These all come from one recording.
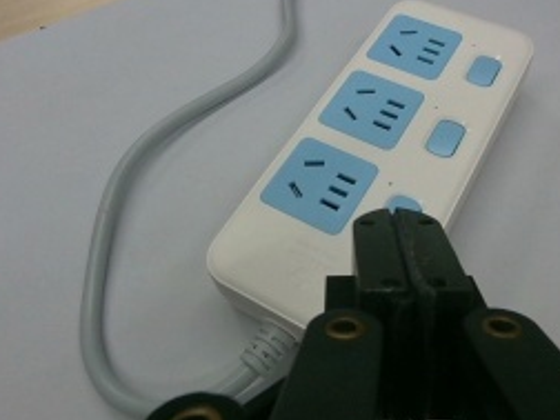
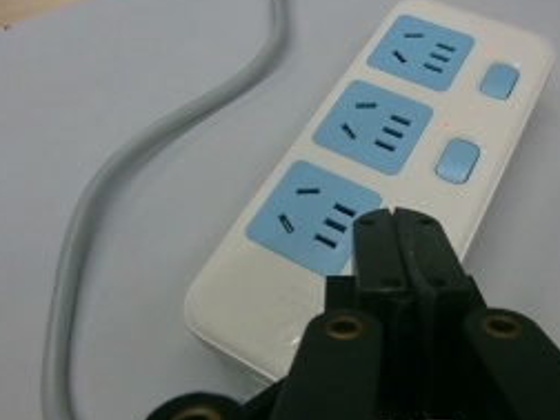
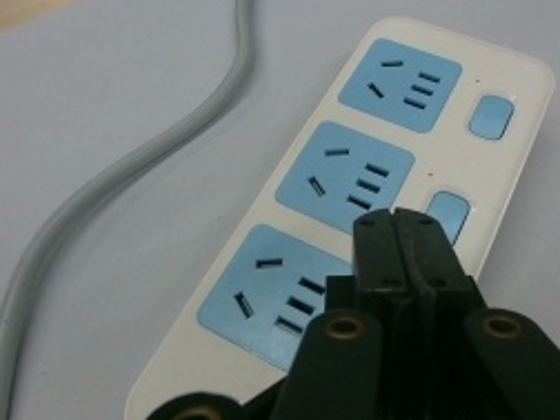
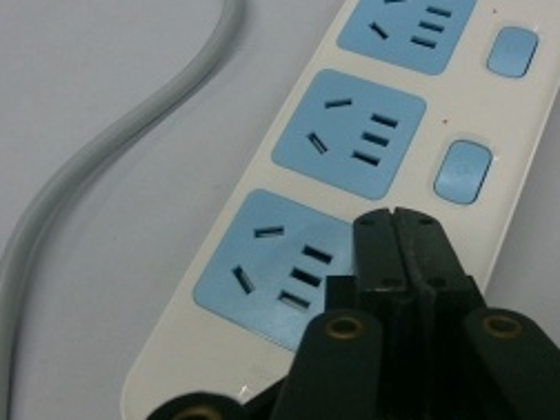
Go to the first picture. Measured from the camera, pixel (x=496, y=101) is 19.0 centimetres away.
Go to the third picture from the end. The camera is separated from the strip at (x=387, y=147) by 16.6 centimetres.
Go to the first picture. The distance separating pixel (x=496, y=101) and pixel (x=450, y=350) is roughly 14.7 centimetres.
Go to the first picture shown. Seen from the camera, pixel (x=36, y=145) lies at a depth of 25.5 centimetres.
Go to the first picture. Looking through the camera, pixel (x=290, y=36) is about 26.6 centimetres away.
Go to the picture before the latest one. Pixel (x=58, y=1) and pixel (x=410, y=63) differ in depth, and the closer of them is pixel (x=410, y=63).
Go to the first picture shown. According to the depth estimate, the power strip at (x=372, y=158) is 18.3 centimetres from the camera.
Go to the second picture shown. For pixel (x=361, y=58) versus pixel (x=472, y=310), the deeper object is pixel (x=361, y=58).
